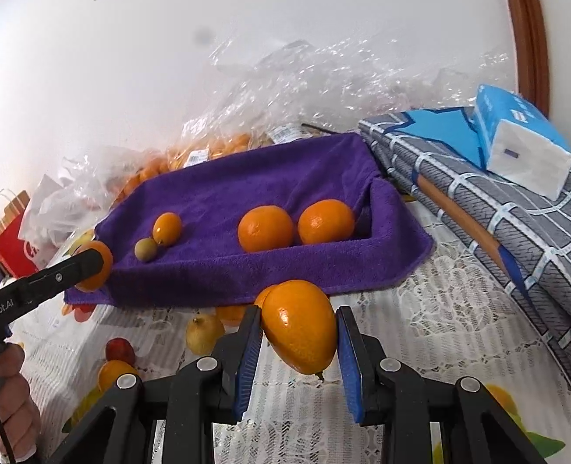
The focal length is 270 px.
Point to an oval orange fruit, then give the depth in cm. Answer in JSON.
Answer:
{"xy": [300, 331], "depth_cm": 9.7}

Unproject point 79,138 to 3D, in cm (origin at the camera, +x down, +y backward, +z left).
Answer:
(-25.2, -52.5, 54.4)

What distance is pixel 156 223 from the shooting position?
0.261m

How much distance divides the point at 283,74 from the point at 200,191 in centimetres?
24.2

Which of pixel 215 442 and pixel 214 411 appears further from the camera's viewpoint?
pixel 215 442

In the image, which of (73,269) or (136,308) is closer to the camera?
(73,269)

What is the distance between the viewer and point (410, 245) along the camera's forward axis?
0.559 feet

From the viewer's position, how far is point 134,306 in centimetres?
21.0

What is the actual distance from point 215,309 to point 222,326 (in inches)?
1.27

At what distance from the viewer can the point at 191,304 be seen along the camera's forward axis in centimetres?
19.4

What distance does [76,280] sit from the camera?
0.141 metres

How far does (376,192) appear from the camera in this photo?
0.639 ft

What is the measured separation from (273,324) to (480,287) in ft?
0.445

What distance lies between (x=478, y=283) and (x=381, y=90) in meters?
0.340

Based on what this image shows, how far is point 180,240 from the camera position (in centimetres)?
27.0

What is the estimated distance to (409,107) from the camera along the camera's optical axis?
1.122ft

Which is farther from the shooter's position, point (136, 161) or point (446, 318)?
point (136, 161)

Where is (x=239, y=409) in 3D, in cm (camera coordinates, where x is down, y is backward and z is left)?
(5.1, -6.4, 1.4)
